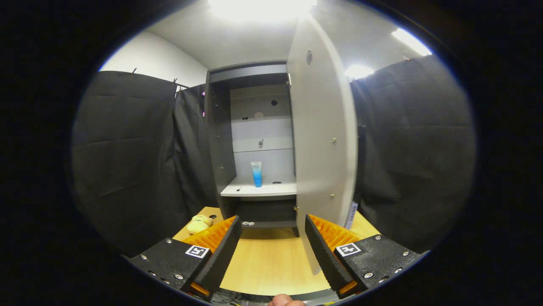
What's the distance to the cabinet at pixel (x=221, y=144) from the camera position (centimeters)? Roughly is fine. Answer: 61 cm.
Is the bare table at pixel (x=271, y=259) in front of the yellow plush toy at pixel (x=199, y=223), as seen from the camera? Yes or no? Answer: Yes.
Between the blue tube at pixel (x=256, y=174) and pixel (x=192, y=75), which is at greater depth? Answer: Pixel (x=192, y=75).
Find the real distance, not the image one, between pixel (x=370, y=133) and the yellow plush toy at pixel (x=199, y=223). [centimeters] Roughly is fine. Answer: 137 cm.
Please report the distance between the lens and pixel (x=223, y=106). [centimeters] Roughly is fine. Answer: 64 cm.
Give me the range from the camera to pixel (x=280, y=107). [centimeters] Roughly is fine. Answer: 76 cm.
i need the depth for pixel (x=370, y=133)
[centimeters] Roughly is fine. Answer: 90 cm.
